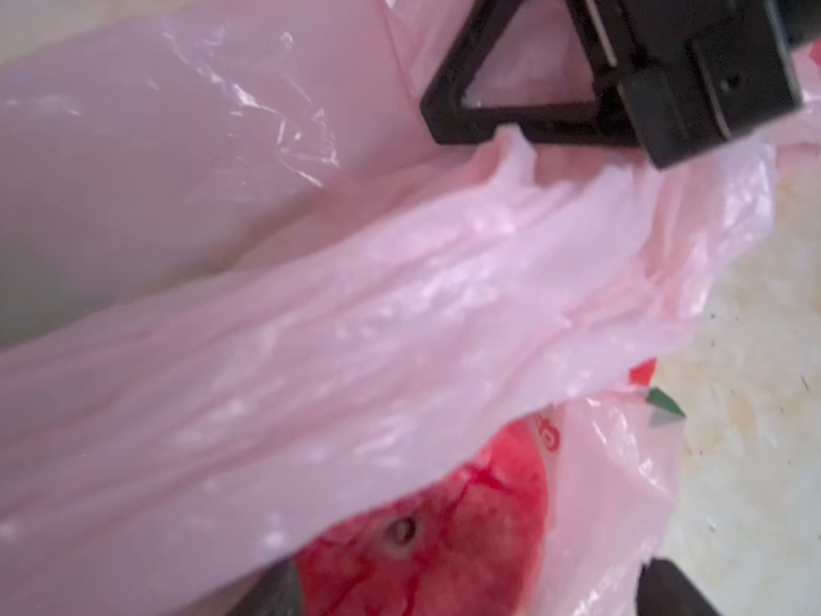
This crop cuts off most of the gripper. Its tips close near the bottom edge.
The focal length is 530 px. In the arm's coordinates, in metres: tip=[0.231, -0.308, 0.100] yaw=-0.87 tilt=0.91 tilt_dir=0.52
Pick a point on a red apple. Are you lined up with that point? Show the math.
Red apple: pixel (423, 577)
Where the gripper would land if lowered vertically: (433, 581)
Error right in the image ≈ -0.002 m
Error up in the image ≈ 0.001 m
Image right, in the arm's axes = (cos(yaw), sin(yaw)) = (cos(-0.87), sin(-0.87)) = (0.645, -0.764)
Image up, in the arm's axes = (-sin(yaw), cos(yaw)) = (0.764, 0.645)
Move = error right × image right + error up × image up = -0.002 × (0.645, -0.764) + 0.001 × (0.764, 0.645) = (-0.001, 0.002) m
New position = tip + move = (0.231, -0.308) + (-0.001, 0.002) = (0.230, -0.306) m
Distance to move = √((-0.001)² + 0.002²) = 0.002 m
Lined up (within 0.02 m)? 0.002 < 0.02, so yes
